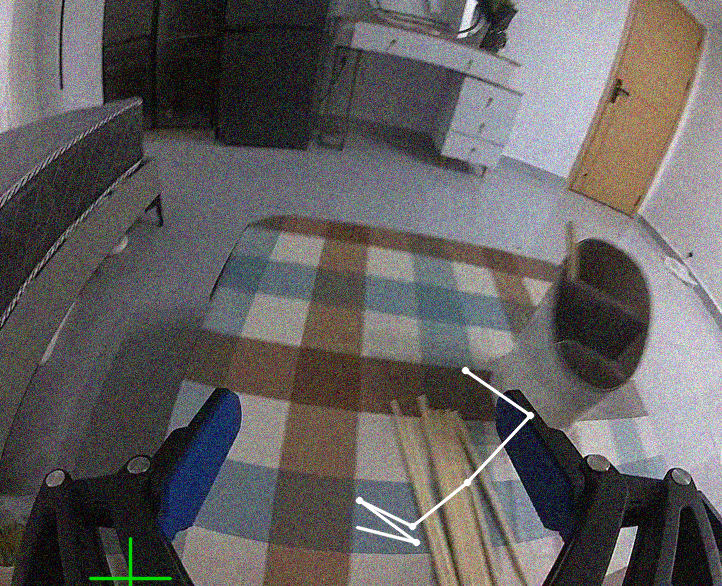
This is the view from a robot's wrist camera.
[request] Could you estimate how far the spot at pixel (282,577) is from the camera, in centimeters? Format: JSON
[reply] {"value_cm": 17.3}
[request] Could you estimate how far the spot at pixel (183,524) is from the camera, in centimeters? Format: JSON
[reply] {"value_cm": 6.5}
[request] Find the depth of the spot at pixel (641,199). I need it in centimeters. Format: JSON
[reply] {"value_cm": 216.6}
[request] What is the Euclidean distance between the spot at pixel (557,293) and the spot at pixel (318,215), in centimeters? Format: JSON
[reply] {"value_cm": 101.6}
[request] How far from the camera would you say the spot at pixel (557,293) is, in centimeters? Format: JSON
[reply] {"value_cm": 24.3}
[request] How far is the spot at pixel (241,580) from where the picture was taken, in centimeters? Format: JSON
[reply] {"value_cm": 16.5}
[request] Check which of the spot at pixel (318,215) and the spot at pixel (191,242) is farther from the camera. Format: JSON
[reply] {"value": "spot at pixel (318,215)"}
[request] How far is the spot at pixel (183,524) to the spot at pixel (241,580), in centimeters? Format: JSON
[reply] {"value_cm": 18.0}
